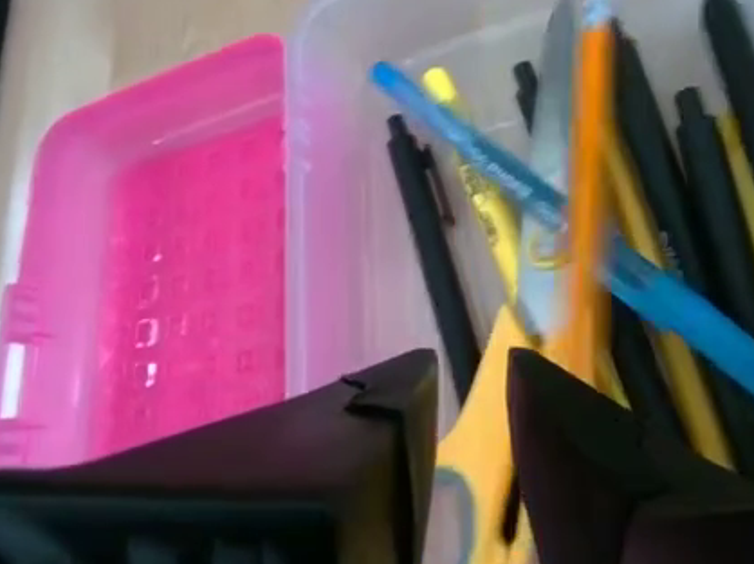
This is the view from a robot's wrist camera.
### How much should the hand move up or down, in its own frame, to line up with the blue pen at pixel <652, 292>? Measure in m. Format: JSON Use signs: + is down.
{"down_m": -0.003}

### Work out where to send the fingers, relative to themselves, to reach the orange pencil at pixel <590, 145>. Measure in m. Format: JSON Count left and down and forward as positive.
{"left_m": -0.039, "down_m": -0.036, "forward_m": 0.059}

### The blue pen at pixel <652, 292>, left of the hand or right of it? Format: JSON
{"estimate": "right"}

